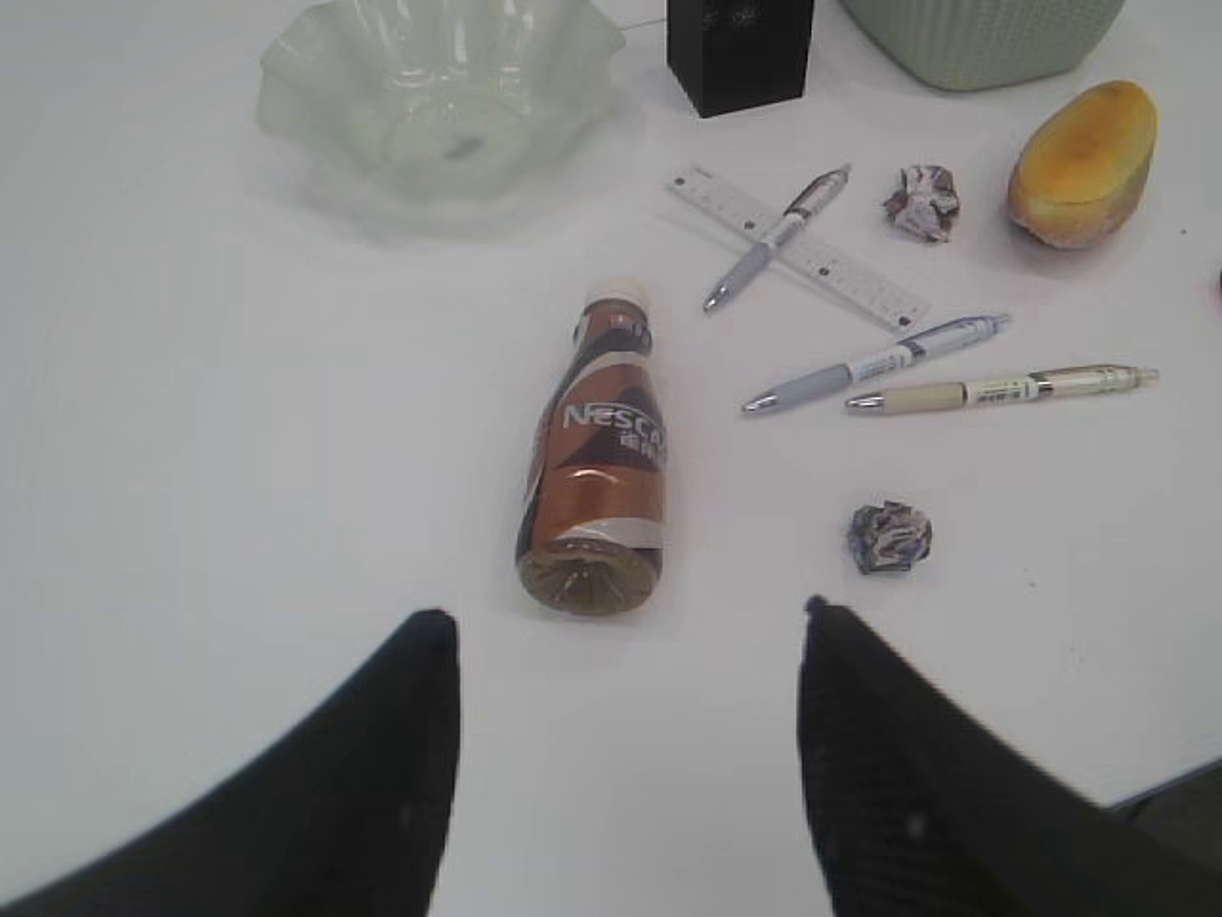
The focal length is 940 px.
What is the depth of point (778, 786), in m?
0.344
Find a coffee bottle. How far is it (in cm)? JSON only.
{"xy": [596, 495], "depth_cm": 35.6}
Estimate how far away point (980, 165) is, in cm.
56.7
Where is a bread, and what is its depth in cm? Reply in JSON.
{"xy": [1079, 172], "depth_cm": 46.9}
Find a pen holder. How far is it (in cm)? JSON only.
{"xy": [736, 52], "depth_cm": 58.1}
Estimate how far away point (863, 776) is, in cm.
9.5
